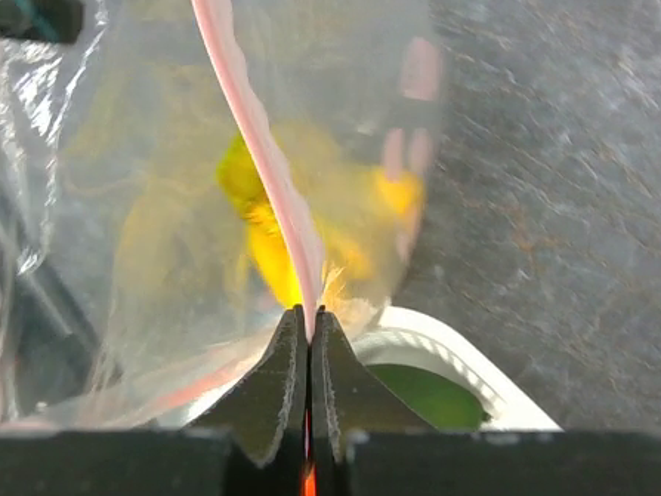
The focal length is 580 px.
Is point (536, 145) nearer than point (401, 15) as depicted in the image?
Yes

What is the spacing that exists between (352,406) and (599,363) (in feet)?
1.137

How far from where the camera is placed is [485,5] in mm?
438

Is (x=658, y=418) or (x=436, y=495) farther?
(x=658, y=418)

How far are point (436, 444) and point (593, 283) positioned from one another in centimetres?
39.4

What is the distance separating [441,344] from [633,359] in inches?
5.64

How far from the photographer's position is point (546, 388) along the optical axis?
0.387 meters

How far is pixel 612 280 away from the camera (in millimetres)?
387

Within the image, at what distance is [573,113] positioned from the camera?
41.0 centimetres

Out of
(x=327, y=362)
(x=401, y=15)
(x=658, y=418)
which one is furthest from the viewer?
(x=401, y=15)

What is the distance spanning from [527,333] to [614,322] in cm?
5.6

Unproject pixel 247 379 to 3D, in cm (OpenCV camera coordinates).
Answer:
(-1.4, 2.2, 9.9)

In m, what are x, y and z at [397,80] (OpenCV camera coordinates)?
(0.051, -0.127, 0.441)

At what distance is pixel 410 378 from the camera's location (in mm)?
361

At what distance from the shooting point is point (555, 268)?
39.8 cm

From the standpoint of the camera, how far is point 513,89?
0.423 m

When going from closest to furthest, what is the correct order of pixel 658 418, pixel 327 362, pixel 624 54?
pixel 327 362
pixel 658 418
pixel 624 54

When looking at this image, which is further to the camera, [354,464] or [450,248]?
[450,248]

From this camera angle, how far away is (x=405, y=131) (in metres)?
0.431

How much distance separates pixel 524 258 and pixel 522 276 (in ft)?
0.041

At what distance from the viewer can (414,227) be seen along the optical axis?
0.425m

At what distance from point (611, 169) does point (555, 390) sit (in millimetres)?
155

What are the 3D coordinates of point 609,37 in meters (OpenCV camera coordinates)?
(0.199, -0.150, 0.411)
